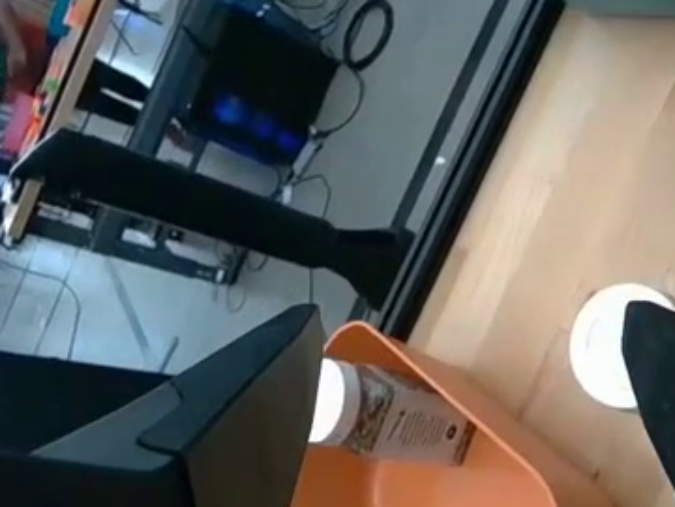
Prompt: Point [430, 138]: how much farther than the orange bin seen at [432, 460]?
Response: 1.49 metres

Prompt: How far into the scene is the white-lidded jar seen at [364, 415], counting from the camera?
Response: 0.33 metres

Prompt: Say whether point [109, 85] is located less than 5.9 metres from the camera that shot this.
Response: Yes

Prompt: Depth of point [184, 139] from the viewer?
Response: 2.81 metres

